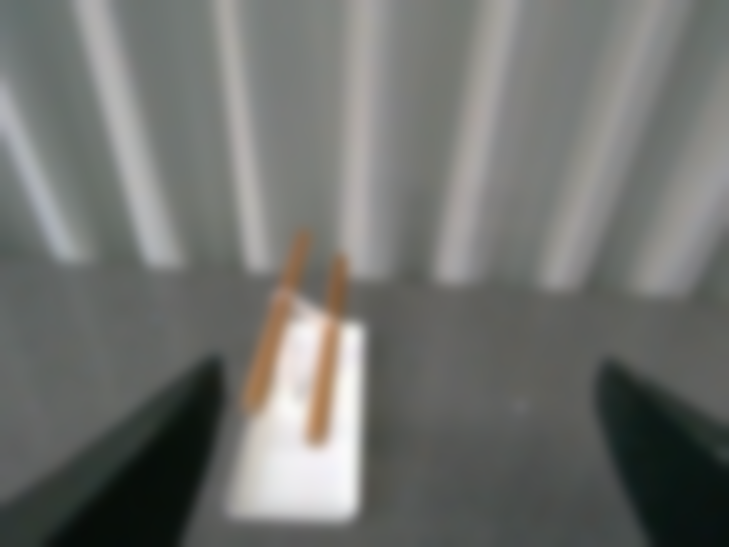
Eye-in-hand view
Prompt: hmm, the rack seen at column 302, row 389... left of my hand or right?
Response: left

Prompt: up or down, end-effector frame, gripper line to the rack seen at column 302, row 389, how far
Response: down 26.6 cm

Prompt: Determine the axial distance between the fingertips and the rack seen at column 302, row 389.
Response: 27.7 cm

